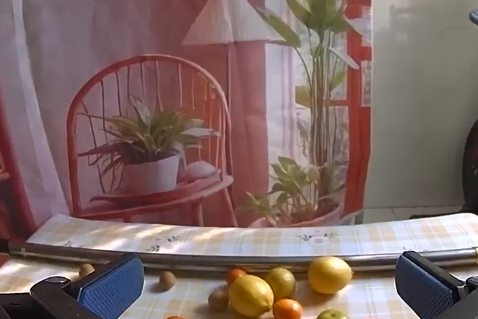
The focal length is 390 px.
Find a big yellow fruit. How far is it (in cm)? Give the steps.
Position in the image: (250, 294)
Edges: (229, 295), (273, 295)
Size in the image = 273 - 229 = 44 px
Actual size ≈ 6.0 cm
Depth = focal length * actual size / size in the image = 390 * 6.0 / 44 = 53.2 cm
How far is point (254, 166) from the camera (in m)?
1.082
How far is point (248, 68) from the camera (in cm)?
97.0
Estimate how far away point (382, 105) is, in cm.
156.0
